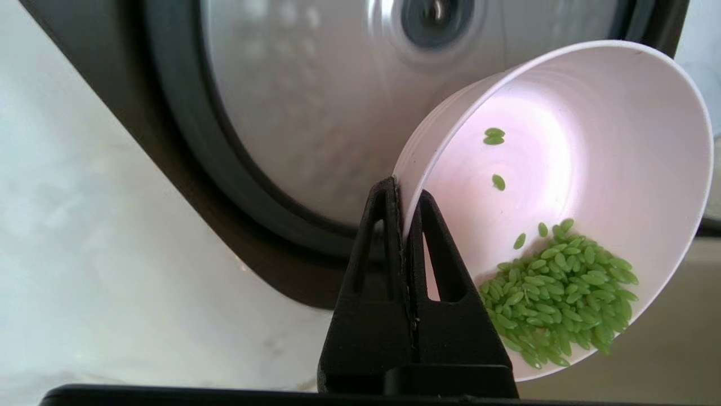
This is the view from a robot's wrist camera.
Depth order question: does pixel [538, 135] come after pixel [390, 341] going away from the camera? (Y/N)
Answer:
Y.
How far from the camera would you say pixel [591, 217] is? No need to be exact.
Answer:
18 cm.
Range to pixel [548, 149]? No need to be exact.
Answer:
18 cm.
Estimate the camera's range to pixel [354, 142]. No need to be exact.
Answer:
20 cm.
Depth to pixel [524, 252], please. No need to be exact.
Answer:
20 cm.
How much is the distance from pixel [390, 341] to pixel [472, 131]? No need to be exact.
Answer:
13 cm.
